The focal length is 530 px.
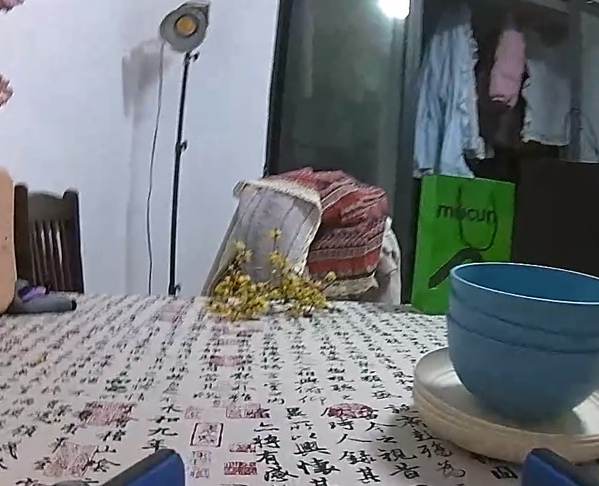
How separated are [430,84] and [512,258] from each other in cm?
241.2

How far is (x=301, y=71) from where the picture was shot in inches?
98.69

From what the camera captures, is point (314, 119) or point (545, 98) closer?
point (314, 119)

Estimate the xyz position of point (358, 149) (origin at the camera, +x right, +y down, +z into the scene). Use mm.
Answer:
(280, -460, 2567)

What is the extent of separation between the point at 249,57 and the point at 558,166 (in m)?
1.720

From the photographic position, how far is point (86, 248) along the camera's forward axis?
175.4 cm

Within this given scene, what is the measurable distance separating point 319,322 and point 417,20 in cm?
219.3

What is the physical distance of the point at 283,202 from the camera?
61.21 inches

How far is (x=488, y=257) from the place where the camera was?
101.2cm

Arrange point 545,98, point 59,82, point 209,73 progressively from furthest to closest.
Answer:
point 545,98, point 209,73, point 59,82

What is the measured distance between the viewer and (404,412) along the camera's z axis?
458 millimetres

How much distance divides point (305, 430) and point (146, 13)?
2311 mm

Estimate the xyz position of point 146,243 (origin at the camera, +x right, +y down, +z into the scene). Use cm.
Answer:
(-66.9, -1.1, 225.8)

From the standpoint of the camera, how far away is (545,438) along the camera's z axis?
32.8 centimetres

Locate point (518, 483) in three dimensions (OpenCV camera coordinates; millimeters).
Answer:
(148, 162, 312)

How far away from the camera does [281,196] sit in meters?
1.569

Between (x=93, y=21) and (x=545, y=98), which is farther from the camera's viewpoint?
(x=545, y=98)

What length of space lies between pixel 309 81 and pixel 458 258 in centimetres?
174.2

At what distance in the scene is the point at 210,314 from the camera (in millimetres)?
894

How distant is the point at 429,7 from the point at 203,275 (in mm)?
2155

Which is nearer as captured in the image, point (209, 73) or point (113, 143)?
point (113, 143)

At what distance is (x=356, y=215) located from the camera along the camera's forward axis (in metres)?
1.595

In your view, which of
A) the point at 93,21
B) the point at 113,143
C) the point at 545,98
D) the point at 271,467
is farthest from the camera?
the point at 545,98
